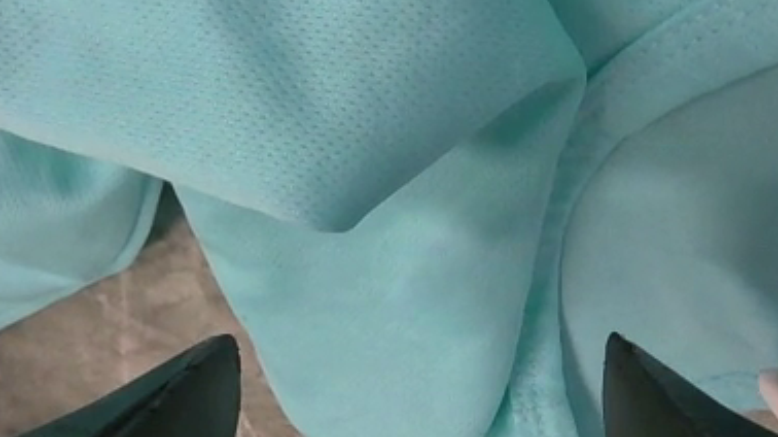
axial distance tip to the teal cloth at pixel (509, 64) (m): 0.023
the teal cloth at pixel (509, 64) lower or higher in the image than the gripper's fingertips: higher
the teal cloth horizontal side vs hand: right
